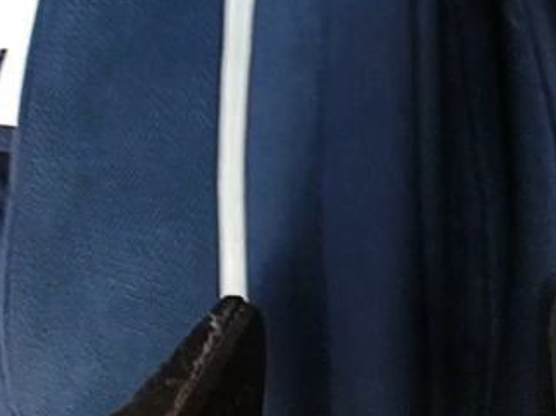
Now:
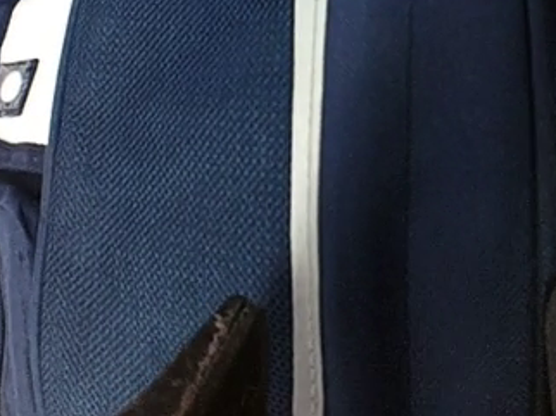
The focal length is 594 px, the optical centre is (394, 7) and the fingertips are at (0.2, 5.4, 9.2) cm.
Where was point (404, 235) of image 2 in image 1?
[318, 180]
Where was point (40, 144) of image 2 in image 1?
[8, 125]
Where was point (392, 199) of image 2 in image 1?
[308, 149]
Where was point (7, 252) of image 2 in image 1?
out of view
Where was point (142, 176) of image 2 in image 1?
[98, 146]
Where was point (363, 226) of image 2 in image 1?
[281, 174]
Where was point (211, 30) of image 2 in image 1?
[160, 8]
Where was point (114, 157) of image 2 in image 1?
[74, 131]
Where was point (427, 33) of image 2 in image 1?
out of view
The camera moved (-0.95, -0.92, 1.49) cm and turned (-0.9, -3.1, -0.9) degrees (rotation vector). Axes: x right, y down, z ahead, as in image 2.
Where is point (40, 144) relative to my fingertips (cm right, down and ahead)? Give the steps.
Match in image 1: (8, 125)
Lens distortion: large, but it mostly cancels out here
With the camera's turn undone = (8, 125) rotated by (0.9, 3.1, 0.9) degrees = (52, 106)
Parallax in y = 106 - 144 = -38 px
Pixels from centre = 106 - 7 = 99 px
Depth = (focal length · move down - pixels from centre · move ahead) / parallax = (594 · (-0.92) - 99 · 1.49) / (-38) = (-546.48 - 147.51) / (-38) = -693.99 / (-38) = 18.3 cm
Right of the camera ≈ -12.7 cm
Down from the camera ≈ 4.9 cm
From the fingertips = (right, down, depth) - fingertips = (-12.7, 4.9, 18.3) - (0.2, 5.4, 9.2) = (-12.9, -0.5, 9.1) cm
Would the fingertips close on that exact spot? no
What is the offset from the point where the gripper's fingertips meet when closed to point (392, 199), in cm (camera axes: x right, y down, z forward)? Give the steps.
Match in image 1: (308, 149)
Lens distortion: small
With the camera's turn undone = (308, 149) rotated by (0.9, 3.1, 0.9) degrees = (339, 137)
Parallax in y = 137 - 199 = -62 px
Pixels from centre = 137 - 7 = 130 px
Depth = (focal length · move down - pixels from centre · move ahead) / parallax = (594 · (-0.92) - 130 · 1.49) / (-62) = (-546.48 - 193.7) / (-62) = -740.18 / (-62) = 11.9 cm
Right of the camera ≈ 0.0 cm
Down from the camera ≈ 4.0 cm
From the fingertips = (right, down, depth) - fingertips = (0.0, 4.0, 11.9) - (0.2, 5.4, 9.2) = (-0.2, -1.4, 2.7) cm
Would the fingertips close on that exact spot? no
